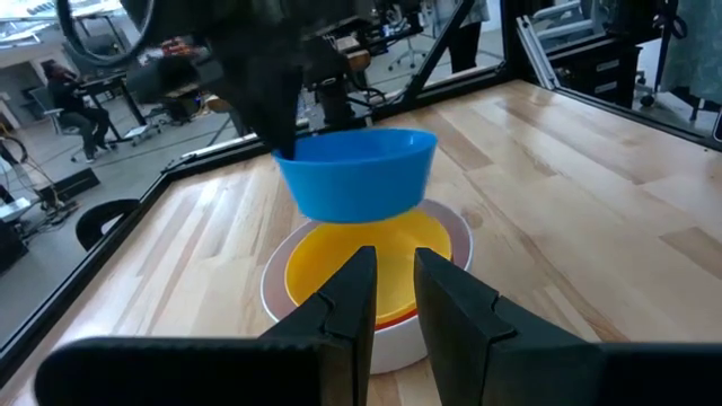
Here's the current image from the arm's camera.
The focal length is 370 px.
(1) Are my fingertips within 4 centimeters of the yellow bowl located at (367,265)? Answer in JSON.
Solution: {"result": true}
